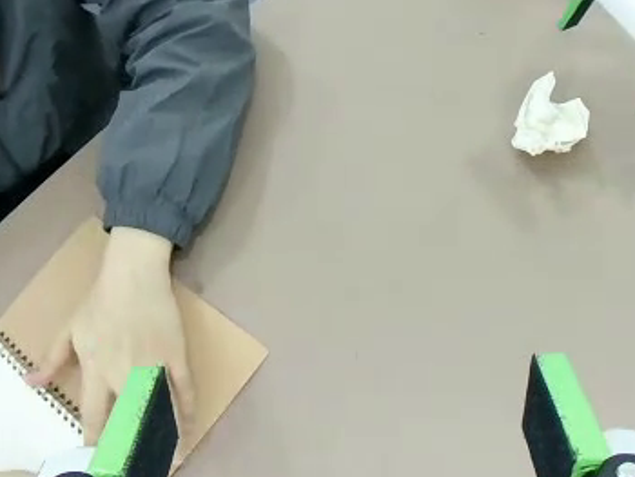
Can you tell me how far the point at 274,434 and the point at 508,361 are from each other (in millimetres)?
184

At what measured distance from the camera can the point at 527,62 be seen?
581 millimetres

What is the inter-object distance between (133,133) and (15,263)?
17.7 centimetres

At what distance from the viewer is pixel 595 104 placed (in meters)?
0.556

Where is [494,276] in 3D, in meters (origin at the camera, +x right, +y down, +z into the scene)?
(0.140, 0.032, 0.507)

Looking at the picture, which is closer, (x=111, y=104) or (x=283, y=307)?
(x=283, y=307)

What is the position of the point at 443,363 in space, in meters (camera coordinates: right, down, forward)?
(0.095, 0.096, 0.486)

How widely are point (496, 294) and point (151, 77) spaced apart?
33.4 cm

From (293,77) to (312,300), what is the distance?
219mm

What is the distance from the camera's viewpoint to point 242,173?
56.9cm

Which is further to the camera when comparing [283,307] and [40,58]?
[40,58]

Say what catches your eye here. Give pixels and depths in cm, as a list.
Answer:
- paper (550, 116): 53.2 cm
- notebook (207, 365): 50.4 cm

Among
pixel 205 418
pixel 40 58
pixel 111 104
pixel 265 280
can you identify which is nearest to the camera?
pixel 205 418

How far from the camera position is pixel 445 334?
49.4 cm

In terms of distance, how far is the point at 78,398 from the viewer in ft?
1.645

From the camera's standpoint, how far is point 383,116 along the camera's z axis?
0.574 metres

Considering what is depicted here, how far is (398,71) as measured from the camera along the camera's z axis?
0.592 meters

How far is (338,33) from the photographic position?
618 mm
